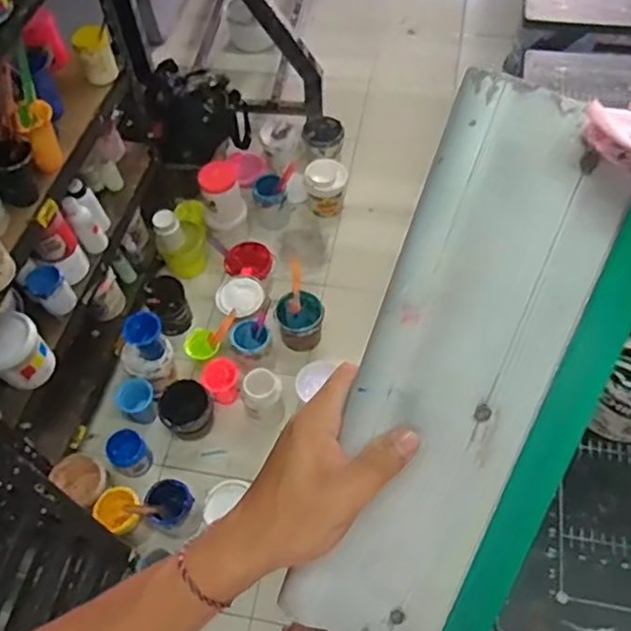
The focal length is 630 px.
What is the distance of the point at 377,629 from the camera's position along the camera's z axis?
380 millimetres

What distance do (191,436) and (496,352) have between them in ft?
3.958

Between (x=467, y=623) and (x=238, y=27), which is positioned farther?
(x=238, y=27)

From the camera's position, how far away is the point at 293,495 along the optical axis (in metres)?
0.347

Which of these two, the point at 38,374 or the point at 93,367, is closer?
the point at 38,374

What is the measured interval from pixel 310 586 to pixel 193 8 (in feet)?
7.339

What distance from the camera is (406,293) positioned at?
1.118ft

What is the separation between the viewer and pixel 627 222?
321 mm

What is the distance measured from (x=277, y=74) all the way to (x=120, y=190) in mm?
677

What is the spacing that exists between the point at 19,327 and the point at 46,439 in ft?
1.175

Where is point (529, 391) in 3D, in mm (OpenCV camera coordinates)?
(116, 41, 341)

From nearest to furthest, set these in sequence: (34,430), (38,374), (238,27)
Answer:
1. (38,374)
2. (34,430)
3. (238,27)

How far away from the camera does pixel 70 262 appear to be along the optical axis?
53.53 inches

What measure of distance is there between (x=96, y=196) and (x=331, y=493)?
50.51 inches

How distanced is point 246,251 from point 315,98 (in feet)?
1.756

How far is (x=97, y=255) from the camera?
1.408 meters

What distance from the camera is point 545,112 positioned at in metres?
0.314

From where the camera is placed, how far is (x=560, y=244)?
1.076 ft

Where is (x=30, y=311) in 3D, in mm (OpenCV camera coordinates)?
(-611, -9, 1343)

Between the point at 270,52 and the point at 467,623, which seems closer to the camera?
the point at 467,623

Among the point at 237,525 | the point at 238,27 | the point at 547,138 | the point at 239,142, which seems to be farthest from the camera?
the point at 238,27

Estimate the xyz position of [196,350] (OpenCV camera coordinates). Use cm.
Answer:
(-29.2, 8.6, 154.3)

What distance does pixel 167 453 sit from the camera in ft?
4.922
